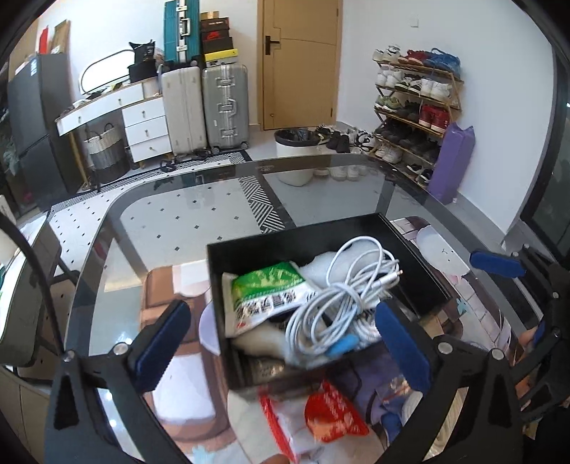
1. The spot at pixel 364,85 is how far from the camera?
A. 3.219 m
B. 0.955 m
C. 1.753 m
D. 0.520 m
C
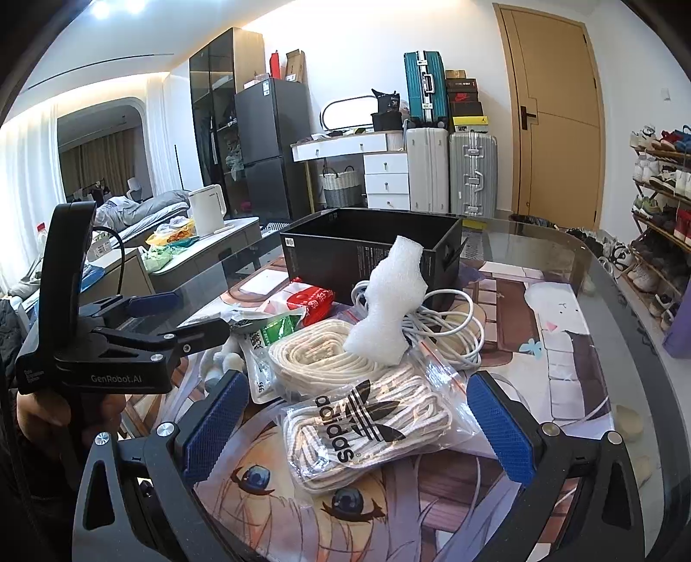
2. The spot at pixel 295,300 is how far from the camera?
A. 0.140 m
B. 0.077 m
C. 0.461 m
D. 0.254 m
D
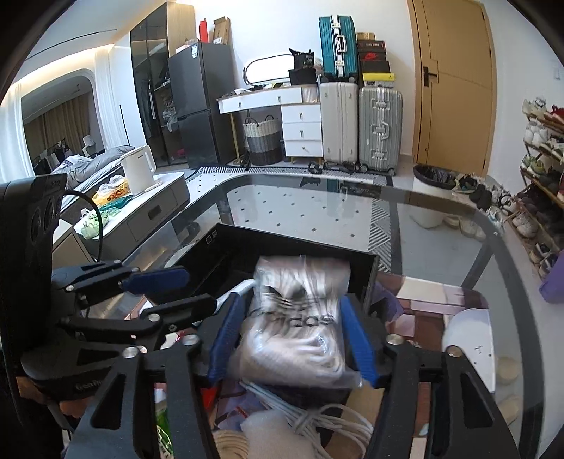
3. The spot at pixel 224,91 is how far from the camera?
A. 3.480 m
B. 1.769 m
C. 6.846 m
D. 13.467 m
B
